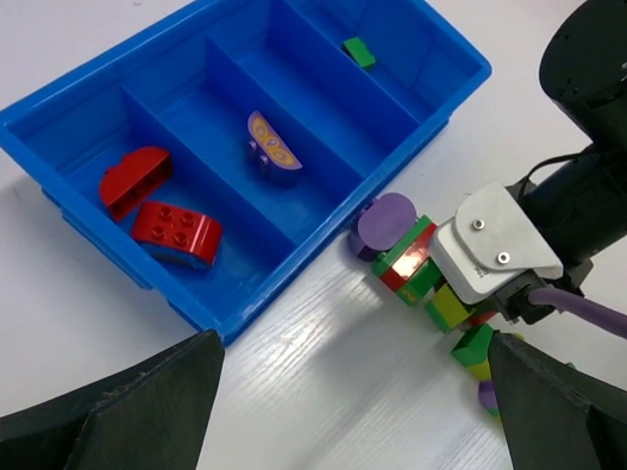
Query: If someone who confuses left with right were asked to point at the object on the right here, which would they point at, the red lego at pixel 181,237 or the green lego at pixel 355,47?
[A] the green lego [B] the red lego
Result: B
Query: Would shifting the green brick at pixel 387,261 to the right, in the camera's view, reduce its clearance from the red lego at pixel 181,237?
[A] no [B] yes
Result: A
